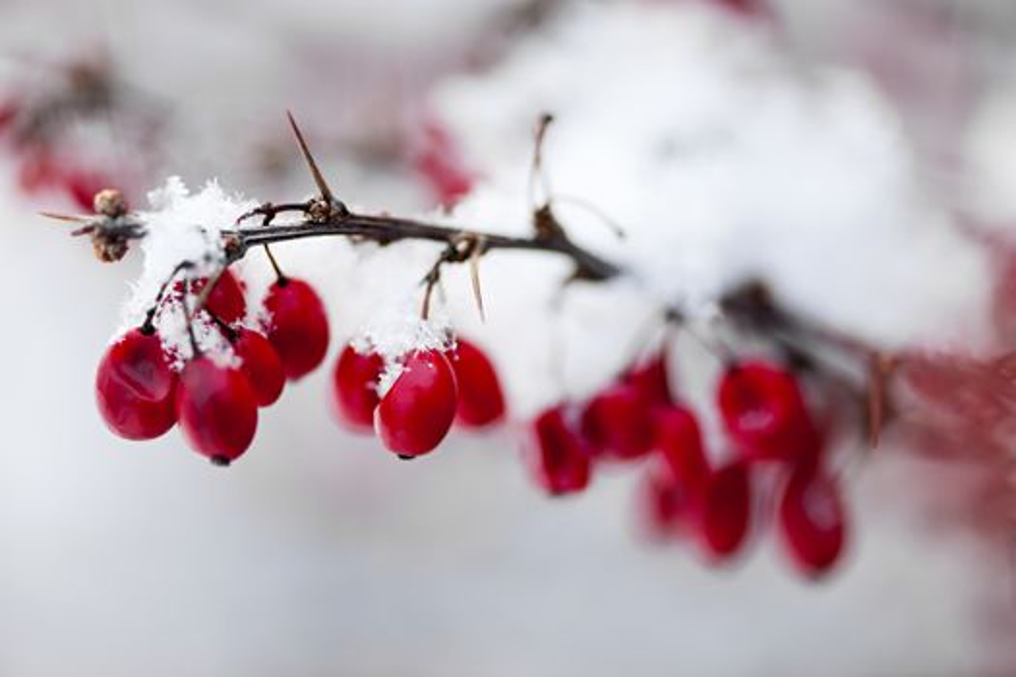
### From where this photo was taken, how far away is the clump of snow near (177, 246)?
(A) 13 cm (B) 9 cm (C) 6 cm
(A)

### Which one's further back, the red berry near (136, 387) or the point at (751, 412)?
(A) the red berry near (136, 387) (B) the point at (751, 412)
(B)

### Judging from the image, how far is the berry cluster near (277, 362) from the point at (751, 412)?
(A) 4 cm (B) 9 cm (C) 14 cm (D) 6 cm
(D)

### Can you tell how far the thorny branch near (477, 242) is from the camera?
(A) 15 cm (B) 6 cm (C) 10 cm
(A)

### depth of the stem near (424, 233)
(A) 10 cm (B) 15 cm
(B)

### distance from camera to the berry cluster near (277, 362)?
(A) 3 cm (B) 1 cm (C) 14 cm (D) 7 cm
(C)

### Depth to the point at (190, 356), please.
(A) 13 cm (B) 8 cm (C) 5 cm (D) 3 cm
(A)

